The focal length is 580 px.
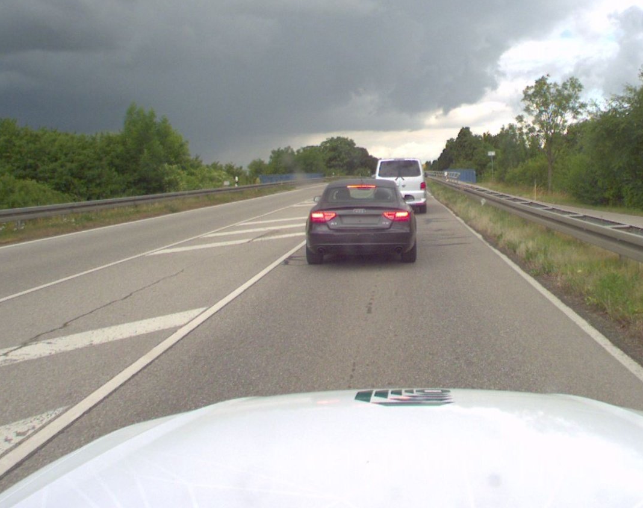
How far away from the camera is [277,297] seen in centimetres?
750

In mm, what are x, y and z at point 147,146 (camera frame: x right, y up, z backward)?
(-8755, 5534, -30804)

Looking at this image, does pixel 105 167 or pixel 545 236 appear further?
pixel 105 167

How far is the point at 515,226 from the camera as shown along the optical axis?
12.5 meters

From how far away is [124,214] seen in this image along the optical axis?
21326 millimetres

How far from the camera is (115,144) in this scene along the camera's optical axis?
31482mm

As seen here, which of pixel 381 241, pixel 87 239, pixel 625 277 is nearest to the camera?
pixel 625 277

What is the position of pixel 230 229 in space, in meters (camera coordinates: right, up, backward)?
(-2.40, 0.73, -16.51)

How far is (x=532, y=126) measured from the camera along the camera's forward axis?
28.6m

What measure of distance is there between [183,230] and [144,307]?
389 inches

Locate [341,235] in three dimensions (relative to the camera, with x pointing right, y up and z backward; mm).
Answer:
(330, 293, -8934)

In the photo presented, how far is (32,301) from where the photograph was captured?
7853mm

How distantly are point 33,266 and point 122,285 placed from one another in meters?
3.12

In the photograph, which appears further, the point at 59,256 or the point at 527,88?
the point at 527,88

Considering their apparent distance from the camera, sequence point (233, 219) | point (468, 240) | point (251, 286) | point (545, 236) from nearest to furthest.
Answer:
point (251, 286)
point (545, 236)
point (468, 240)
point (233, 219)

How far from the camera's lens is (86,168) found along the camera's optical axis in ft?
92.9

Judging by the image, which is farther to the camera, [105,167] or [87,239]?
[105,167]

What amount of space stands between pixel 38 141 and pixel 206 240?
19.0 m

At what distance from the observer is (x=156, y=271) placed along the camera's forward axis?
984cm

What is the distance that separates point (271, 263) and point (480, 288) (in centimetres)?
381

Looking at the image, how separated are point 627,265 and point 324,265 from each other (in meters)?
4.59

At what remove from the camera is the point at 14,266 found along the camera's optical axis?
36.1 feet

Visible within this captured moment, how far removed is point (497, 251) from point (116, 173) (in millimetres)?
22956
